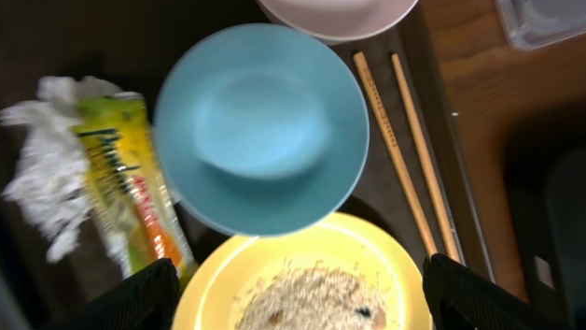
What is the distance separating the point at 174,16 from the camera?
0.203 metres

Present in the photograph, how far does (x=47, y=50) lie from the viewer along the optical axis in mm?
194

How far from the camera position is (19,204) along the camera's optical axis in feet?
0.622

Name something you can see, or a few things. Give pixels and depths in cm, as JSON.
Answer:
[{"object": "light blue bowl", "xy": [261, 129], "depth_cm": 20.7}, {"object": "yellow-green packet", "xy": [121, 185], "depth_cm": 17.8}]

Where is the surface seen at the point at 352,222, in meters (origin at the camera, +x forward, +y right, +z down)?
(0.213, 0.042, 0.040)

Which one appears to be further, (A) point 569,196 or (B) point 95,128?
(A) point 569,196

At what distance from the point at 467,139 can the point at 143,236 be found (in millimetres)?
246

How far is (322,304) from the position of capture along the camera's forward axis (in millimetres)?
223

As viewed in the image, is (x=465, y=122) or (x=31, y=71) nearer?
(x=31, y=71)

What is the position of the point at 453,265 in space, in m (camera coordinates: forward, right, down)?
(0.079, 0.042, 0.026)

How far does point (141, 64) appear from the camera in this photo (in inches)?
7.94

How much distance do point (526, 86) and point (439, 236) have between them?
142 millimetres

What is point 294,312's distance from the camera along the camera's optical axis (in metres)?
0.220

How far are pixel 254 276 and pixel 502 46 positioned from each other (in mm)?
262

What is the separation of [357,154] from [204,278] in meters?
0.129

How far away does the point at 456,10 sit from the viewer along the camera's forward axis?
0.753 ft

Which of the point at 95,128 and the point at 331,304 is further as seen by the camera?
the point at 331,304

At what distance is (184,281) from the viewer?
8.03 inches
